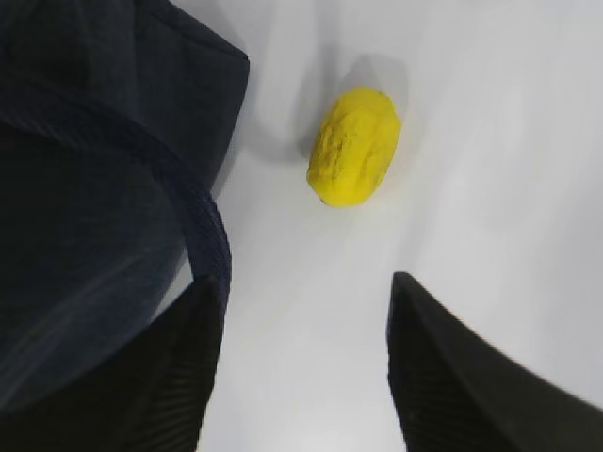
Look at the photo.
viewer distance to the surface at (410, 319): 9.6 cm.
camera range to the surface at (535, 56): 29.3 cm.
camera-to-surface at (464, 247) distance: 30.1 cm.
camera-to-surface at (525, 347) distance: 29.4 cm.
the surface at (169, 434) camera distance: 8.0 cm.
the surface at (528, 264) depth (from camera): 29.4 cm.
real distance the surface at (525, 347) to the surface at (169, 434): 27.3 cm.
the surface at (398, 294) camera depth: 10.6 cm.
